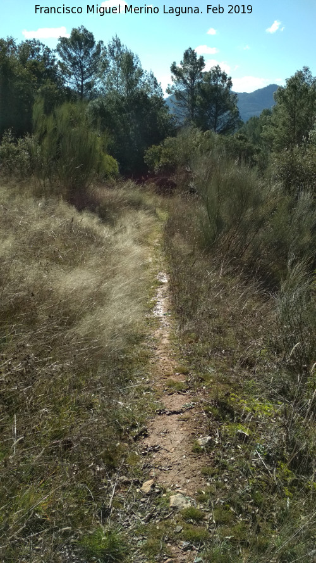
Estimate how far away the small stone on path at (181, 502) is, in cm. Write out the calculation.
Opposite edges: (169, 502), (190, 502)
True size ~ 13.6 cm
Apparent size = 190 - 169 = 21 px
Focal length ~ 390 px
Distance from the camera = focal length * true size / apparent size = 390 * 13.6 / 21 = 252.6 cm
